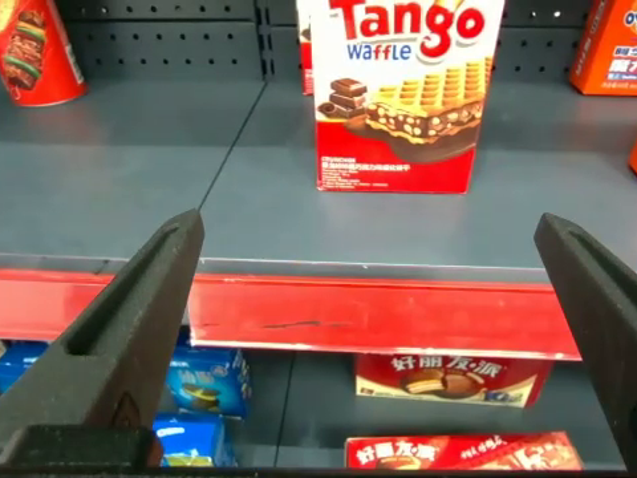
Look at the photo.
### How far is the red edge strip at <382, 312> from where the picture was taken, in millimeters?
234

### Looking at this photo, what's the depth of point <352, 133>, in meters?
0.254

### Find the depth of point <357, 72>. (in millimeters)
231

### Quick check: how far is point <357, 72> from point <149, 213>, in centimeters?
15.2

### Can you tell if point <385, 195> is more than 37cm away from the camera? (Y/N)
N

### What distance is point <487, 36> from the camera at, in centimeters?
21.3

